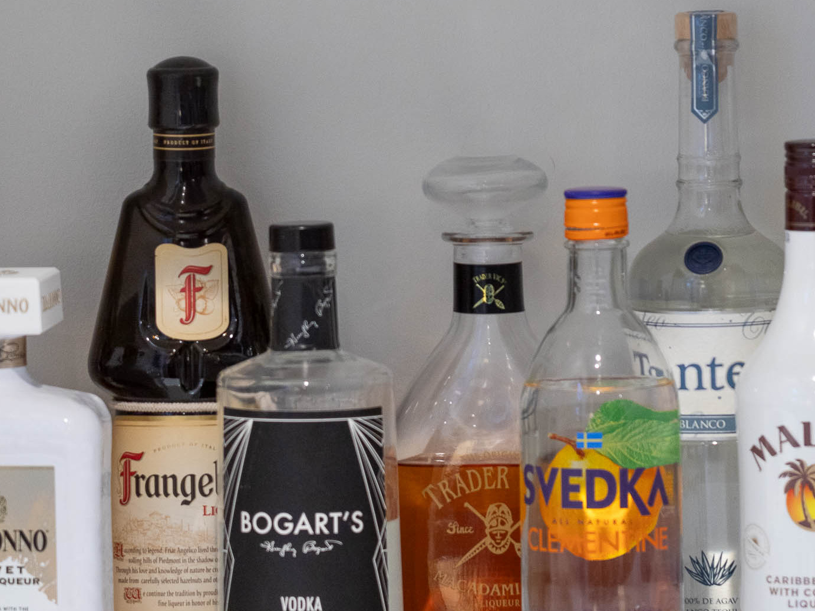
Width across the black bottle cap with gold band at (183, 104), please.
Roughly 0.04m.
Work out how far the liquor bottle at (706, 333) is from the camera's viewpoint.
Roughly 1.22m.
